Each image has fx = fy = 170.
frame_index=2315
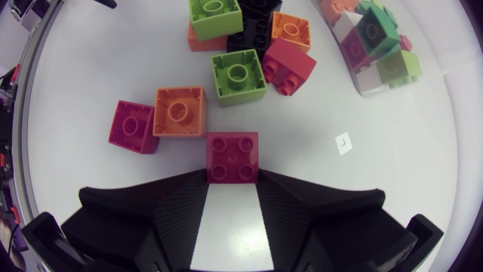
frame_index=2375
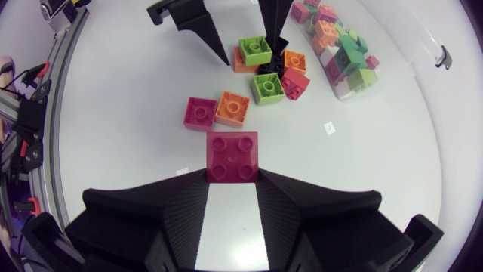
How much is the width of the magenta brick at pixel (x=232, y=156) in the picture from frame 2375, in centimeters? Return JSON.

{"estimate_cm": 3.0}

